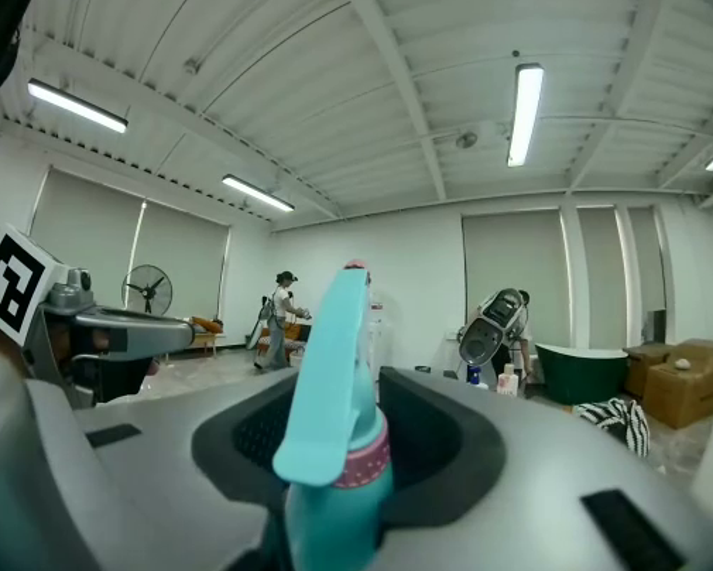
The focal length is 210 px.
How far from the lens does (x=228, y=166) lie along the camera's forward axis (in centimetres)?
233.9

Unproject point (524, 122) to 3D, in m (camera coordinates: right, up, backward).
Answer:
(1.298, 1.212, -1.097)

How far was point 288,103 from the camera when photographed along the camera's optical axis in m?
1.433

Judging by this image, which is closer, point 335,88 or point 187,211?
point 335,88

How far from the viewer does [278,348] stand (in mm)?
2921

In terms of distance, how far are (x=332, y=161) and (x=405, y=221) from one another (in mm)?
1488

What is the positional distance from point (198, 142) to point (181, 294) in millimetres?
2622

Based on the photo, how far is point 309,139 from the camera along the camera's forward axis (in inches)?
75.60

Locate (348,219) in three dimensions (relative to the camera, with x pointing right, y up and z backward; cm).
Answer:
(-15.3, 118.8, -371.9)

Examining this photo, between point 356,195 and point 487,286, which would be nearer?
point 487,286

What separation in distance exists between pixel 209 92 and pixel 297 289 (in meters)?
3.408

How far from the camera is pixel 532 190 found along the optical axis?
217.1 centimetres

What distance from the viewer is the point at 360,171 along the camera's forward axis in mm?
2519

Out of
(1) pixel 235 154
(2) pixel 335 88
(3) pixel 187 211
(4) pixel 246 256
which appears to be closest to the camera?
(2) pixel 335 88

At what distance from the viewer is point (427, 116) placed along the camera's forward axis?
5.031 feet

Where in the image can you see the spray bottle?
(331, 502)

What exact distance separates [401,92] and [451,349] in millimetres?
2580

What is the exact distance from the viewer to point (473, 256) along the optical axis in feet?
9.128
